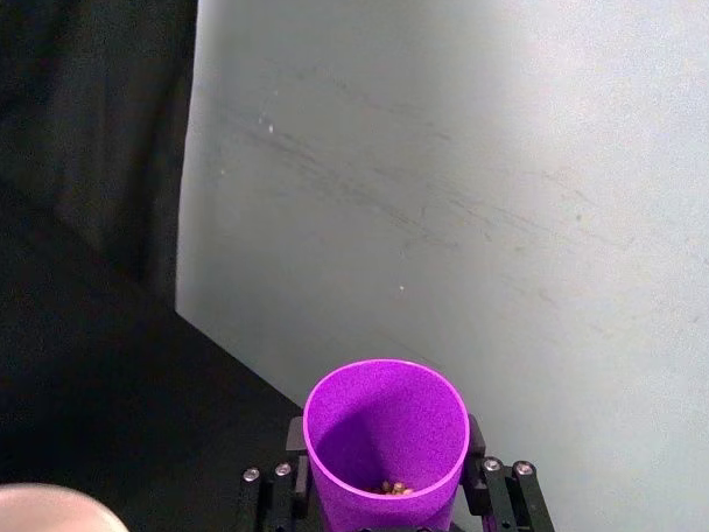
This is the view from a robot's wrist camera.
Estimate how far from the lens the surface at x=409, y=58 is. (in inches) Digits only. 25.1
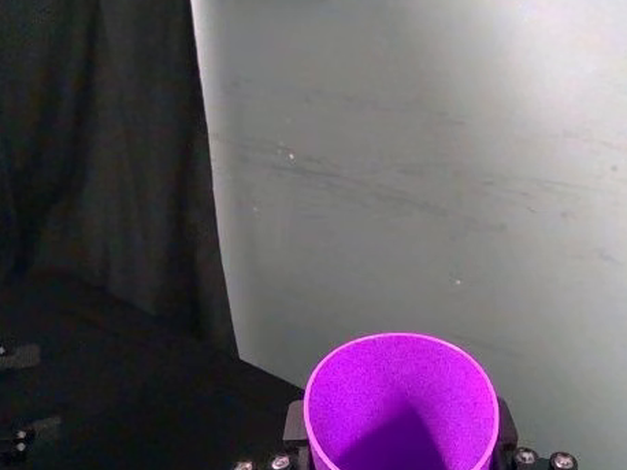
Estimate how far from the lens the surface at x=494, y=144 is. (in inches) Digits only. 27.4
